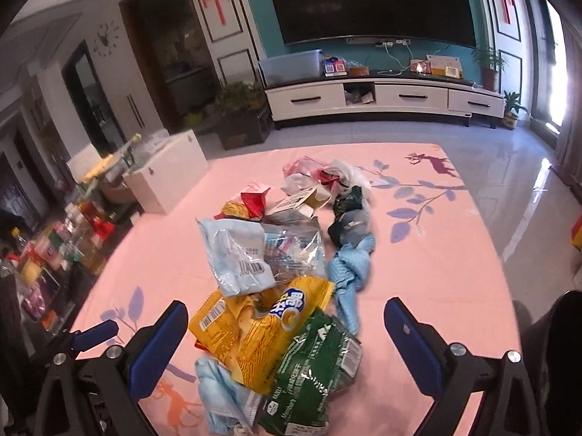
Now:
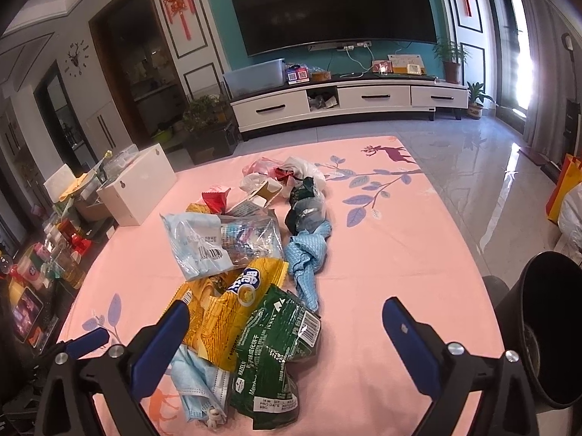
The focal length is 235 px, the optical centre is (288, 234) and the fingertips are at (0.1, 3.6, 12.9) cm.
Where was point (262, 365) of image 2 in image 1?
[301, 394]
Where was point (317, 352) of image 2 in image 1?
[355, 380]
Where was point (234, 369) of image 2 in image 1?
[268, 392]
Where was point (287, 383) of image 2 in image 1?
[324, 413]
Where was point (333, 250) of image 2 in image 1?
[376, 267]
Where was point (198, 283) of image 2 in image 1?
[235, 299]
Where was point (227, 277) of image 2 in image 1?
[267, 293]
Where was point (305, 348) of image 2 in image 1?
[345, 378]
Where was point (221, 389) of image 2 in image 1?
[251, 408]
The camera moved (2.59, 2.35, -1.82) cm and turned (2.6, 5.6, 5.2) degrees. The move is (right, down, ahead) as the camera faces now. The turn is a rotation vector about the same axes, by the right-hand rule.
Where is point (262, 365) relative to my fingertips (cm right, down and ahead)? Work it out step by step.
Match in image 1: (301, 394)
Lens distortion: too large to triangulate
Depth by eye ≈ 14.8 cm
Right of the camera ≈ -1.9 cm
Down from the camera ≈ 9.4 cm
From the fingertips = (right, down, depth) - fingertips = (-1.9, 9.4, 14.8) - (0.1, 3.6, 12.9) = (-2.0, 5.8, 1.9) cm
Between the fingers? no
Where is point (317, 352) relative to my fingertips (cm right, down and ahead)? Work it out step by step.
Match in image 1: (355, 380)
Lens distortion: too large to triangulate
Depth by eye ≈ 20.4 cm
Right of the camera ≈ 2.8 cm
Down from the camera ≈ 11.4 cm
From the fingertips = (right, down, depth) - fingertips = (2.8, 11.4, 20.4) - (0.1, 3.6, 12.9) = (2.7, 7.8, 7.5) cm
Between the fingers? no
